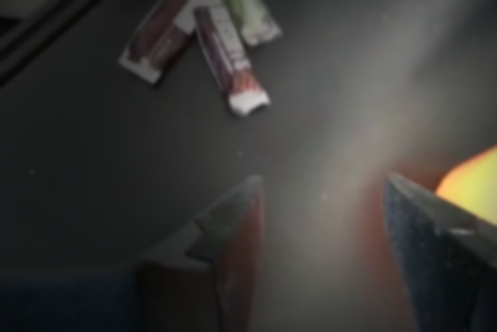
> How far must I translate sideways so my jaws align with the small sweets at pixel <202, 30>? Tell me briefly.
Close to 7.2 centimetres left.
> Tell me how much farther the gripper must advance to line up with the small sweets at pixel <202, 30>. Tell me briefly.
16.3 centimetres ahead.
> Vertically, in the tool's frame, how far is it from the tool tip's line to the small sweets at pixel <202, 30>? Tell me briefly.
A correction of 3.9 centimetres up.
